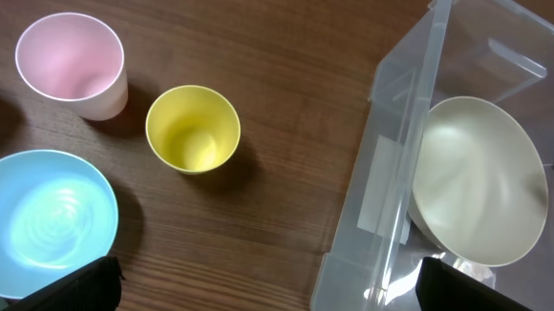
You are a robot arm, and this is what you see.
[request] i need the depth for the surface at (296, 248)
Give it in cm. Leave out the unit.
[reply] 34.4
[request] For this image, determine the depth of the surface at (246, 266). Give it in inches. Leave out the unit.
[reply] 12.8
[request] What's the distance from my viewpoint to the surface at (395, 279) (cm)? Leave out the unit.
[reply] 35.3
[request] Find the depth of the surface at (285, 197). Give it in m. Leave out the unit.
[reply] 0.353
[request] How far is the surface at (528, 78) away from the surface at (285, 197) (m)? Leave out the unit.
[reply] 0.294
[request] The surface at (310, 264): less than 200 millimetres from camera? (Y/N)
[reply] N
